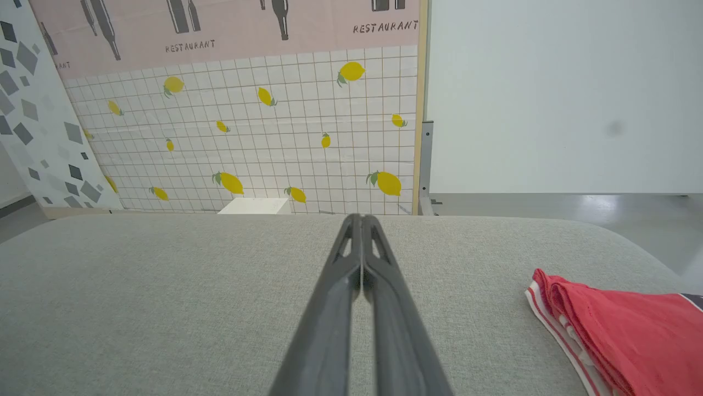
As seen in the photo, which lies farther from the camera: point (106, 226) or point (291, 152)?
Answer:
point (291, 152)
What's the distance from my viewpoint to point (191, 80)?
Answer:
0.870 m
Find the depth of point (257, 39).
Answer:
0.789 m
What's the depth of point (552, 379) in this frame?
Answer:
0.198 m
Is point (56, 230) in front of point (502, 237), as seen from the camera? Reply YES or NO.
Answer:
NO
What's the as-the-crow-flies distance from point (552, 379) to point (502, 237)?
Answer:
0.200 m
